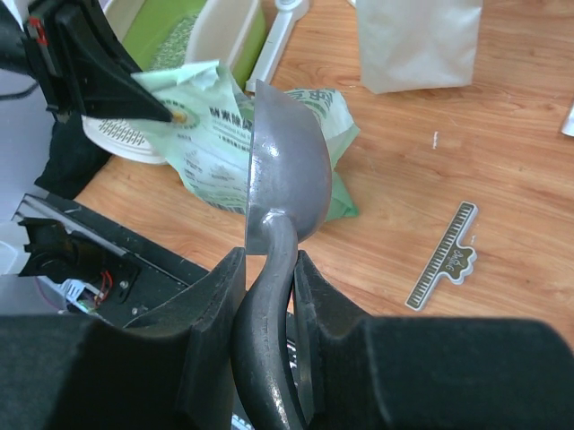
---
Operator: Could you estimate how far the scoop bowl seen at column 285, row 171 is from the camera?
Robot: about 14.9 centimetres
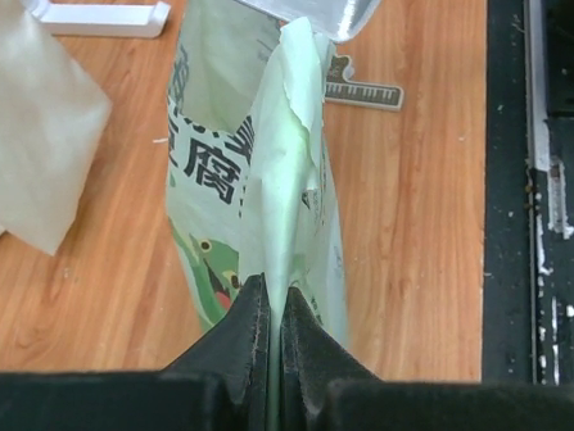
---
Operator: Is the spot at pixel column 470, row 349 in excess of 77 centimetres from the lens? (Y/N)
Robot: N
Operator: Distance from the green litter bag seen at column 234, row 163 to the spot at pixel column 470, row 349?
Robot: about 24.9 centimetres
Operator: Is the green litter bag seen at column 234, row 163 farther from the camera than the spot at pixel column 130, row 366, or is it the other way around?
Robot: the spot at pixel column 130, row 366
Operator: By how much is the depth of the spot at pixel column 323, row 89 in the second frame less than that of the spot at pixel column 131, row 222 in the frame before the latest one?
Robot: 50.8 centimetres
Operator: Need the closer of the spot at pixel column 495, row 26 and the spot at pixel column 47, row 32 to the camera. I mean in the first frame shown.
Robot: the spot at pixel column 47, row 32
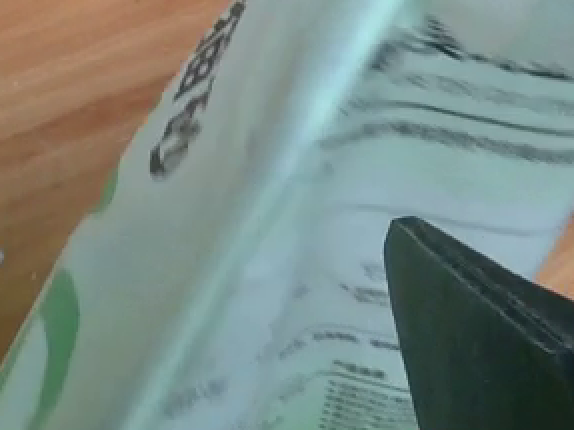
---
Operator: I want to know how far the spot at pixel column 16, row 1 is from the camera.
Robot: about 35.6 centimetres
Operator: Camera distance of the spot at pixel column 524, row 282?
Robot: about 11.5 centimetres
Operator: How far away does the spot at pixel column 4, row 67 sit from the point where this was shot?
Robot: about 34.7 centimetres
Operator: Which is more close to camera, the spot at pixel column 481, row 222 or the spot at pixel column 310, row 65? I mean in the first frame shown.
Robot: the spot at pixel column 481, row 222
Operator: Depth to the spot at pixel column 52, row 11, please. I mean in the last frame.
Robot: about 36.2 centimetres
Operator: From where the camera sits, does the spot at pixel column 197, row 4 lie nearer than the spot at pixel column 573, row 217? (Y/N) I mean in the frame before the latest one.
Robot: Y
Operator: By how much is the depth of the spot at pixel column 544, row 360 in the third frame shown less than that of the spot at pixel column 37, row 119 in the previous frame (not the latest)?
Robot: 28.2 centimetres
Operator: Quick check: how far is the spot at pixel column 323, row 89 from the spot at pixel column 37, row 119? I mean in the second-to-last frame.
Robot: about 31.2 centimetres
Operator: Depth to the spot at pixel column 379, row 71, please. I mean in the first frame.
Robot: about 43.1 centimetres
